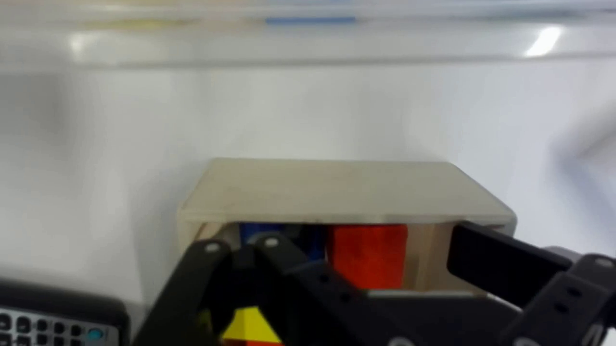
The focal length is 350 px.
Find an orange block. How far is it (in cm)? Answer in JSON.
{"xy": [366, 246], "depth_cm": 16.3}
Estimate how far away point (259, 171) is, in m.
0.173
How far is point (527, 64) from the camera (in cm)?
17.5
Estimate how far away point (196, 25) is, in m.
0.158
